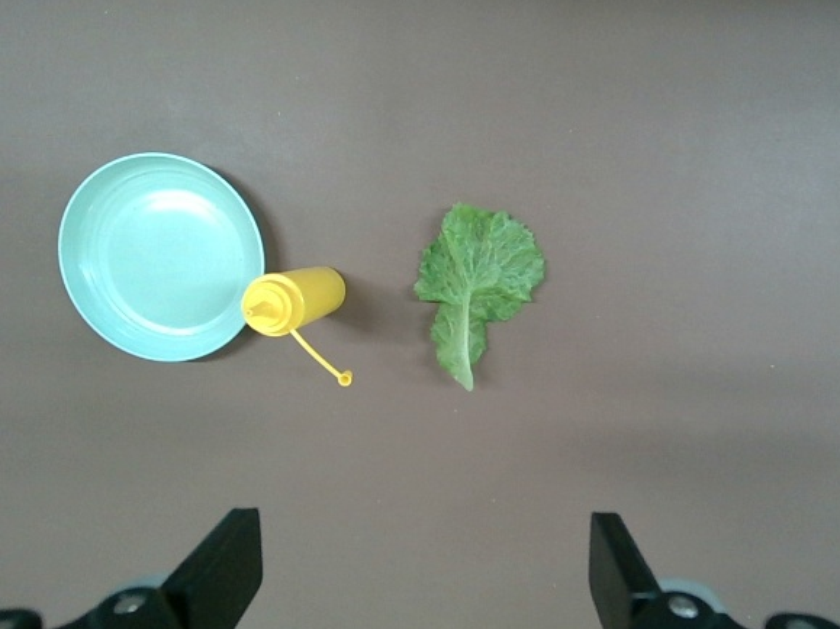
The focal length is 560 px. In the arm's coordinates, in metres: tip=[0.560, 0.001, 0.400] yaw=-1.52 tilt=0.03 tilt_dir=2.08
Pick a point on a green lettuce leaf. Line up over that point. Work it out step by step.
Green lettuce leaf: at (478, 281)
Going straight down, the gripper lands at: (463, 334)
Offset right in the picture ≈ 0.015 m
Offset up in the picture ≈ 0.049 m
Picture right, in the arm's axes = (cos(yaw), sin(yaw)) = (cos(-1.52), sin(-1.52)) = (0.051, -0.999)
Picture up, in the arm's axes = (-sin(yaw), cos(yaw)) = (0.999, 0.051)
Move = offset right × picture right + offset up × picture up = 0.015 × (0.051, -0.999) + 0.049 × (0.999, 0.051) = (0.050, -0.012) m
New position = tip + move = (0.560, 0.001) + (0.050, -0.012) = (0.610, -0.011) m
Distance to move = √(0.050² + (-0.012)²) = 0.051 m
Already lined up (within 0.02 m)? 0.051 ≥ 0.02, so no
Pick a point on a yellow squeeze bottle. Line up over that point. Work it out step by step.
Yellow squeeze bottle: at (298, 297)
Going straight down, the gripper lands at: (463, 334)
Offset right in the picture ≈ -0.120 m
Offset up in the picture ≈ 0.045 m
Picture right, in the arm's axes = (cos(yaw), sin(yaw)) = (cos(-1.52), sin(-1.52)) = (0.051, -0.999)
Picture up, in the arm's axes = (-sin(yaw), cos(yaw)) = (0.999, 0.051)
Move = offset right × picture right + offset up × picture up = -0.120 × (0.051, -0.999) + 0.045 × (0.999, 0.051) = (0.039, 0.122) m
New position = tip + move = (0.560, 0.001) + (0.039, 0.122) = (0.599, 0.123) m
Distance to move = √(0.039² + 0.122²) = 0.128 m
Already lined up (within 0.02 m)? 0.128 ≥ 0.02, so no
